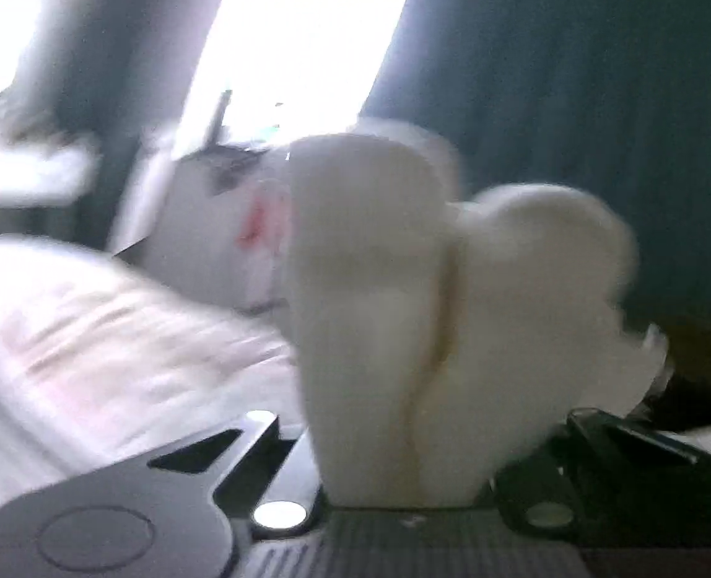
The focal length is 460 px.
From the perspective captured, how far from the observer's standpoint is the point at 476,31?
1377 mm

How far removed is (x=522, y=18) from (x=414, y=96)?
501 mm

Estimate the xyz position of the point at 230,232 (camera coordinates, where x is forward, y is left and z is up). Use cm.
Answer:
(170.8, 48.3, 21.1)

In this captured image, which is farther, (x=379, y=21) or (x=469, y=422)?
(x=379, y=21)

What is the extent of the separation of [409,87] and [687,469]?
1569 millimetres

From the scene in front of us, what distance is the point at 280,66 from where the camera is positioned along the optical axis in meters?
1.68

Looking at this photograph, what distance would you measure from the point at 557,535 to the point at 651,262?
1.65 meters

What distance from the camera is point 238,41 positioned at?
1688 millimetres

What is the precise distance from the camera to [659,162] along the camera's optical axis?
1.32 meters

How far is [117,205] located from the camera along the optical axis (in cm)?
172.8

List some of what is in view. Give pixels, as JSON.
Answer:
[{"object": "white trousers", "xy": [409, 286]}]

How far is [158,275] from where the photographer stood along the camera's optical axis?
176.2 centimetres

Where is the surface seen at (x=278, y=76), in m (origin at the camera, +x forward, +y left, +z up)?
(1.689, 0.329, 0.841)

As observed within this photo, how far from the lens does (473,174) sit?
1438mm

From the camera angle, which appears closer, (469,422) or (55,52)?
(469,422)

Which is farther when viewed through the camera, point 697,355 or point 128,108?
point 128,108

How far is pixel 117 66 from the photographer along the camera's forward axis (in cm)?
163.2

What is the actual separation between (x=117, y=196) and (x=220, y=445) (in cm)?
195.0
